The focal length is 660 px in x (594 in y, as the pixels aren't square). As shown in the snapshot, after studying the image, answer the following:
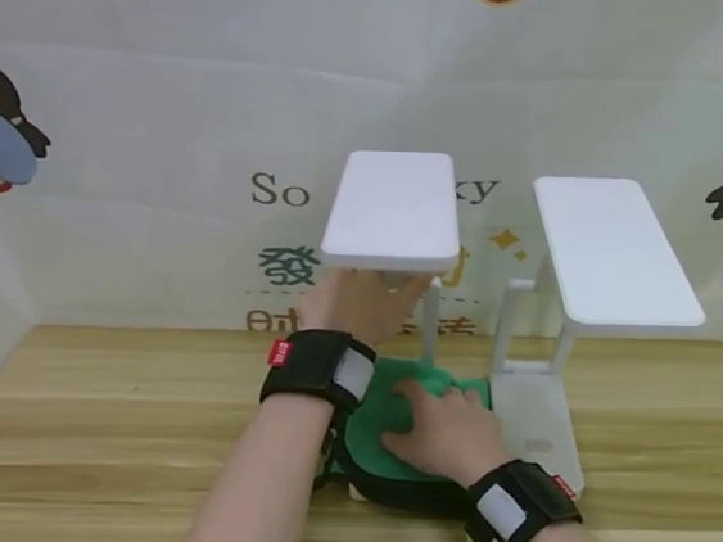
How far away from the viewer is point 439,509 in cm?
53.5

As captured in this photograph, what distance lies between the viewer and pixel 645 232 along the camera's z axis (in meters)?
0.384

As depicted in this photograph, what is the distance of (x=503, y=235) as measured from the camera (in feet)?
2.018

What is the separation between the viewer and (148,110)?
0.542 meters

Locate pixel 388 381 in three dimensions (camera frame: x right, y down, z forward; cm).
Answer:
(2.5, 11.0, 59.7)

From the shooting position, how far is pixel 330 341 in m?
0.426

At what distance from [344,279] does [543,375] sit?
241 mm

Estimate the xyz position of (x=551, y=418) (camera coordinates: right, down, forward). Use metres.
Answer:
(0.174, 0.149, 0.595)

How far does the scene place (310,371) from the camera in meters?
0.414

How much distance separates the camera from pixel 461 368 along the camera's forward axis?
67.1 cm

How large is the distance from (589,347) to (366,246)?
0.409m

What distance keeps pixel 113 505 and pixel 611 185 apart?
0.480 m

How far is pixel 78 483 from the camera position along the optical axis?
0.585 m

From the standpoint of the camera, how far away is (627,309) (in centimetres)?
33.3

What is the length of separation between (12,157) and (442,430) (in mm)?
444

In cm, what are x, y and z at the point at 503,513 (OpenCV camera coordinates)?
(9.2, 17.3, 42.4)

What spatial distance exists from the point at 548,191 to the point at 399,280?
160 mm
